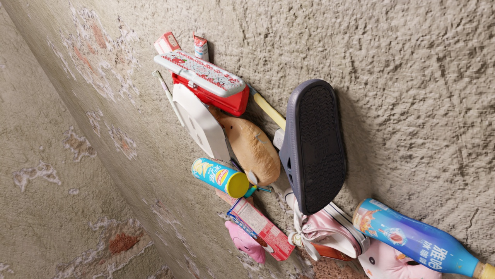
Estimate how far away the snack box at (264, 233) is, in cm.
100.0
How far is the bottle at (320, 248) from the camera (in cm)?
83.6
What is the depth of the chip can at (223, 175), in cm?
102.5
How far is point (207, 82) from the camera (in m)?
0.713
